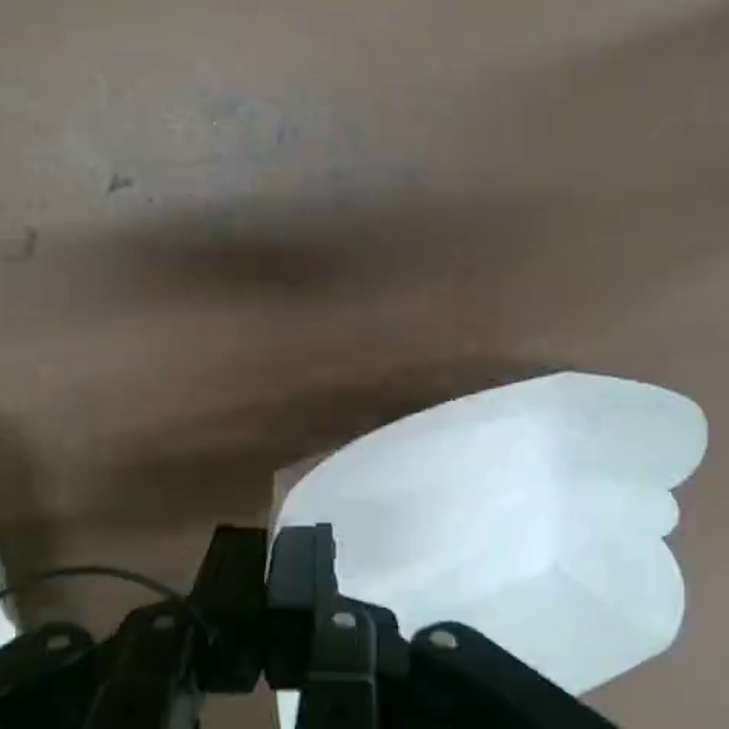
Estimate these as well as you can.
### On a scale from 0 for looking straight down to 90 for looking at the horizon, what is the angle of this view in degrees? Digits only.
21

